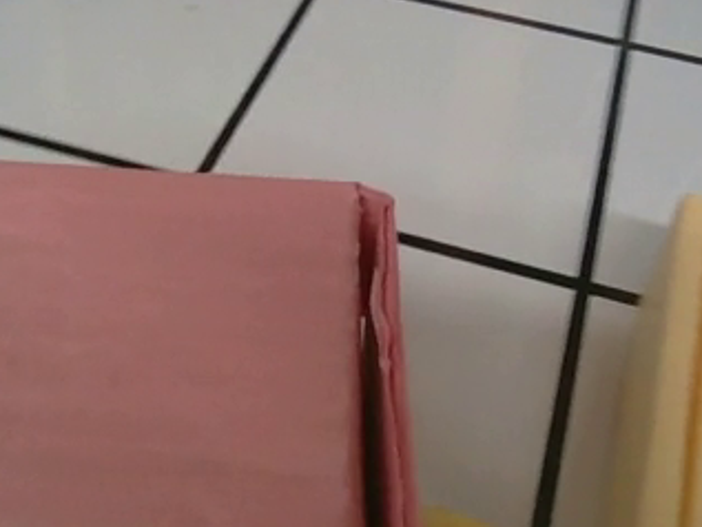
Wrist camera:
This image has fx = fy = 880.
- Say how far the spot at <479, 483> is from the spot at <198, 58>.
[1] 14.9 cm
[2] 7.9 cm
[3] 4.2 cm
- 1
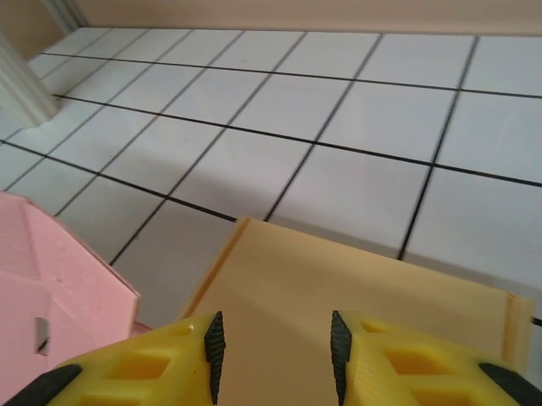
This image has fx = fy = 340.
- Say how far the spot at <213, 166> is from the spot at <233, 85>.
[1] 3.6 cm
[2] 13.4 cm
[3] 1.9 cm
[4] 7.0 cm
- 2
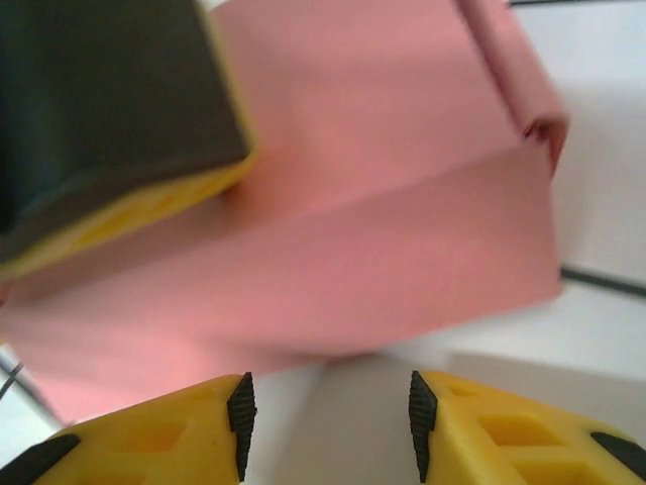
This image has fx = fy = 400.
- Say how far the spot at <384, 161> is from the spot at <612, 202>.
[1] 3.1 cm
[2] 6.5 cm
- 2
